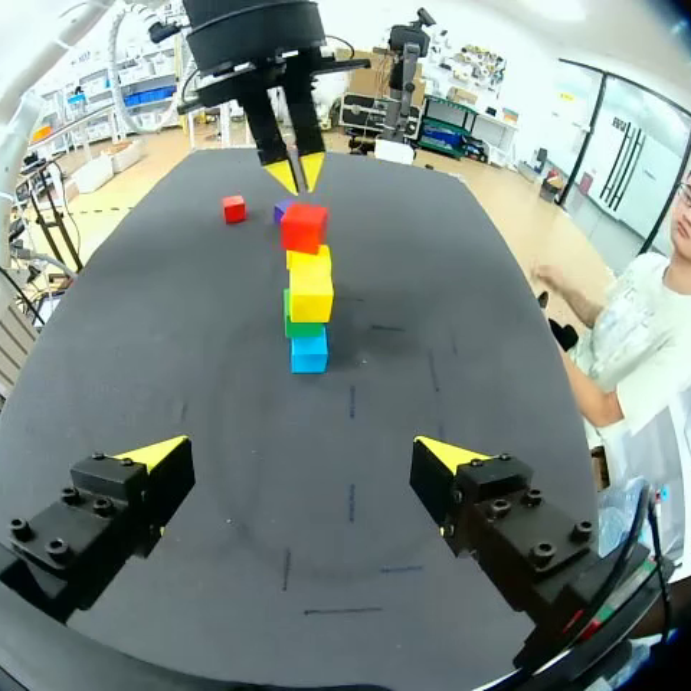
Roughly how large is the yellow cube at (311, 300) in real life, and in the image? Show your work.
Actual span ≈ 3.8 cm
Endpoints: (311, 271), (311, 321)
Apparent span = 321 - 271 = 50 px
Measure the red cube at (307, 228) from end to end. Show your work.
Actual span ≈ 3.4 cm
Endpoints: (281, 225), (325, 231)
Apparent span = √((325 - 281)² + (231 - 225)²) = 44 px
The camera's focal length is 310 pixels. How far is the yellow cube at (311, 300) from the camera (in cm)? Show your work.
Depth = focal length × actual span / apparent span = 310 × 3.8 / 50 = 23.6 cm
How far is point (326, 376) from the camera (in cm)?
27.3
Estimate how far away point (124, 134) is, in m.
2.704
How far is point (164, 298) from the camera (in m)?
0.318
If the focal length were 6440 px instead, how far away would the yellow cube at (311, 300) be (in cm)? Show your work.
Depth = focal length × actual span / apparent span = 6440 × 3.8 / 50 = 489.4 cm
